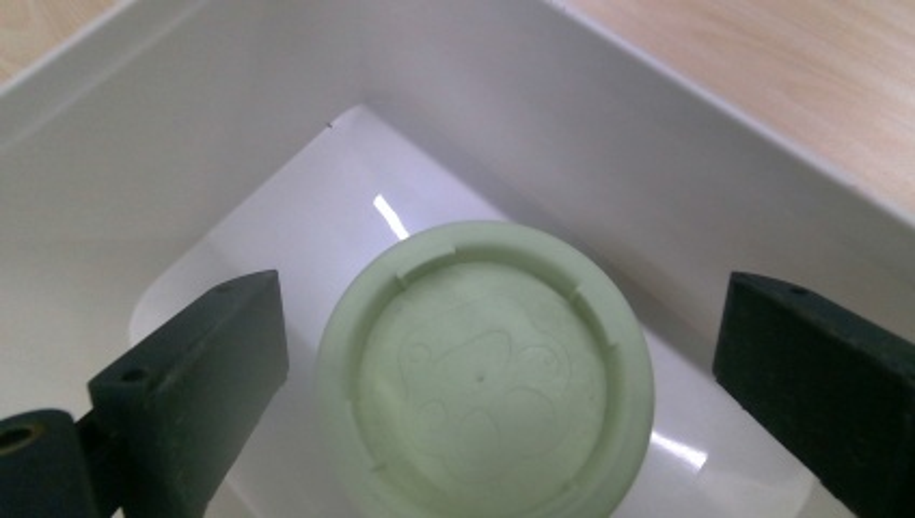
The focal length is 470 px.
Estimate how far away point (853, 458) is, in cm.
6.7
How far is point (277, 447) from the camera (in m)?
0.18
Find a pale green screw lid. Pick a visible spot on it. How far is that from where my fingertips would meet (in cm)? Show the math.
Where the fingertips would meet: at (493, 286), depth ≈ 11.2 cm
Pale green screw lid: at (486, 387), depth ≈ 11.5 cm
Forward = object depth - fingertip depth = 11.5 - 11.2 = 0.3 cm
Right of the fingertips ≈ -0.2 cm
Down from the fingertips ≈ 2.5 cm
Total distance = √(forward² + right² + down²) = √(0.3² + (-0.2)² + 2.5²) = 2.5 cm
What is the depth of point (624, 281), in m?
0.19
